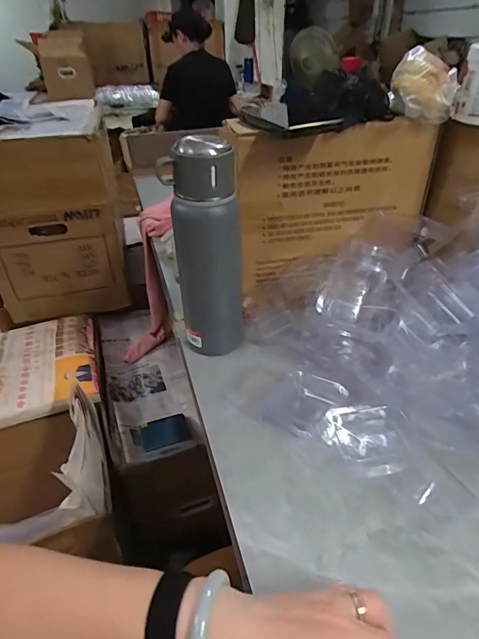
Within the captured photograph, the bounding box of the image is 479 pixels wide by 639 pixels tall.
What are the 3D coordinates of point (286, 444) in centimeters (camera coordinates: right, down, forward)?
(5.3, 13.8, 43.9)

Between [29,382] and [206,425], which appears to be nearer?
[206,425]

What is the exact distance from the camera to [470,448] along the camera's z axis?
41.5 cm

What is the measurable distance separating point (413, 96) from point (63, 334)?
3.137 ft

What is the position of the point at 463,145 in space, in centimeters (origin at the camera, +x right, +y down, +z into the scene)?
(29.5, -22.9, 51.9)

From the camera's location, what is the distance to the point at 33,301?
3.671 feet

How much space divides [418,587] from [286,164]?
18.65 inches

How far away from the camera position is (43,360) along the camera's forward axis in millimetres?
1004

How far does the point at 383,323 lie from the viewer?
49.5 centimetres

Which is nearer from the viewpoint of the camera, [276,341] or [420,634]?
[420,634]

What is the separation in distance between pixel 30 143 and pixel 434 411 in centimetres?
96.8

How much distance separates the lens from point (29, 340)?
1.062 meters

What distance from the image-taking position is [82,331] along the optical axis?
108.2 cm

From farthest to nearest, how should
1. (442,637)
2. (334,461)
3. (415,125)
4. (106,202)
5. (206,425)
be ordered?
1. (106,202)
2. (415,125)
3. (206,425)
4. (334,461)
5. (442,637)

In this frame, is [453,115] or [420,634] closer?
[420,634]

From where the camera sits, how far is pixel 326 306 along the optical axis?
51.2 centimetres

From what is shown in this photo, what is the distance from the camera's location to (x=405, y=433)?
0.443 meters

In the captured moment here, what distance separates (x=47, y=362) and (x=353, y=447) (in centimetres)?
83.0

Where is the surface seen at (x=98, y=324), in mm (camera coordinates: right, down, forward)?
(-426, 15, 1191)

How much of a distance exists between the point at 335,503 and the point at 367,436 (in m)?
0.091

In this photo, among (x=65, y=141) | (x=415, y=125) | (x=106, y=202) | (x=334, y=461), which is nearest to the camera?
(x=334, y=461)

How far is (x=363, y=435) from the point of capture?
0.440 m

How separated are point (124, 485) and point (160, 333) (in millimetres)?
412
